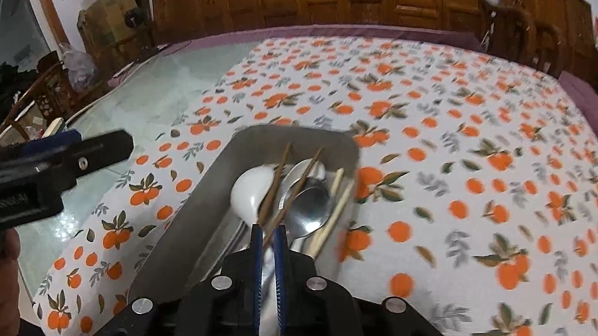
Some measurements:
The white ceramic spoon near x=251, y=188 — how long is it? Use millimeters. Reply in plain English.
The longest side of the white ceramic spoon near x=251, y=188 is approximately 51 millimeters.

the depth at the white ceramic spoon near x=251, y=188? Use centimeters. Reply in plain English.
The distance from the camera to the white ceramic spoon near x=251, y=188 is 22 centimeters.

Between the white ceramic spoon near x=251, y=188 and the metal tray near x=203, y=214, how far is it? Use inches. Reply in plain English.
The direct distance between the metal tray near x=203, y=214 and the white ceramic spoon near x=251, y=188 works out to 2 inches.

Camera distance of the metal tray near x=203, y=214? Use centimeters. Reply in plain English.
Looking through the camera, the metal tray near x=203, y=214 is about 22 centimeters away.

